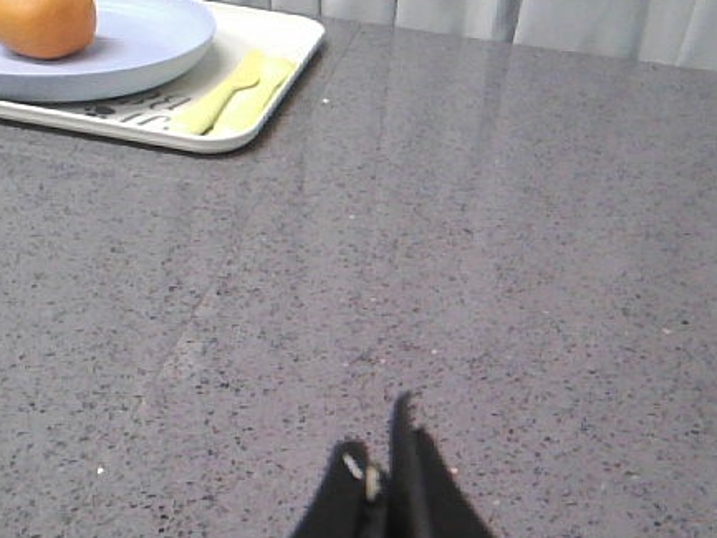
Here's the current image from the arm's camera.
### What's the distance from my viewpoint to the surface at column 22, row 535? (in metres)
0.275 metres

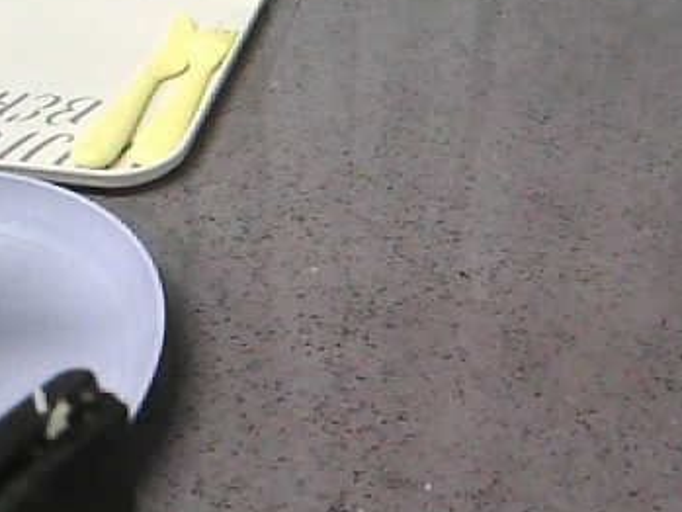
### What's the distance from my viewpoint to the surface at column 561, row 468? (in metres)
0.352 metres

